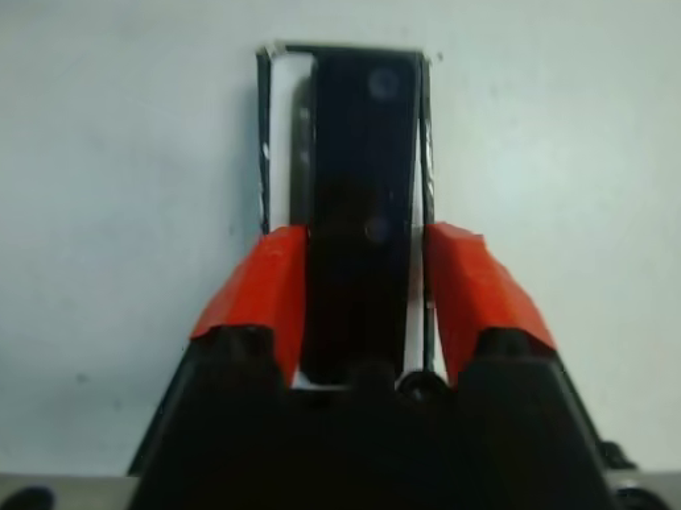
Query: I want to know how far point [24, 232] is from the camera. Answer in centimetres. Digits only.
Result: 13.2
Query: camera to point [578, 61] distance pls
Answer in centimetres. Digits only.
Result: 14.2
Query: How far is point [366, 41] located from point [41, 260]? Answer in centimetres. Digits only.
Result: 12.9
